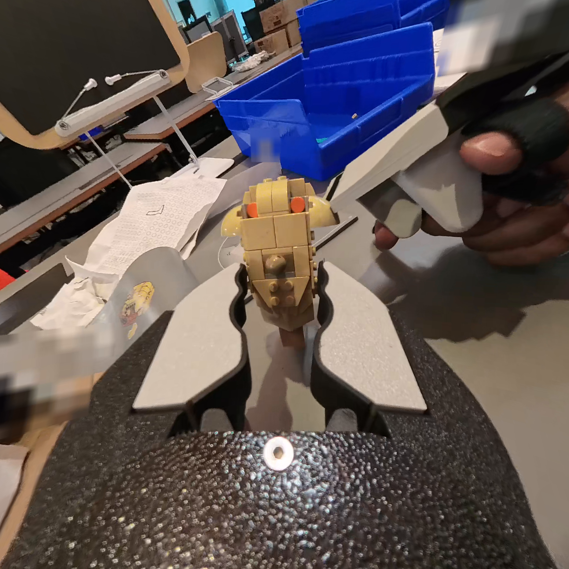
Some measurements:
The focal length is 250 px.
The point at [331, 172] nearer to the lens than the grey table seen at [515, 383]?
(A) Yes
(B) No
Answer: B
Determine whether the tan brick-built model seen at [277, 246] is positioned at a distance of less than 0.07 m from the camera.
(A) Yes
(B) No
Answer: B
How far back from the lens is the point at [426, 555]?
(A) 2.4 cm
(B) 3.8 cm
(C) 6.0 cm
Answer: B
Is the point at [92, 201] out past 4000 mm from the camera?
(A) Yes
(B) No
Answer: B
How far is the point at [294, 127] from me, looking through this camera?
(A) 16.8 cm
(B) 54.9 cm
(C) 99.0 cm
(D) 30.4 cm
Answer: D
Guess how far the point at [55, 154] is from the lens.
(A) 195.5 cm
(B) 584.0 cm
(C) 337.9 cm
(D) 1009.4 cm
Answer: A
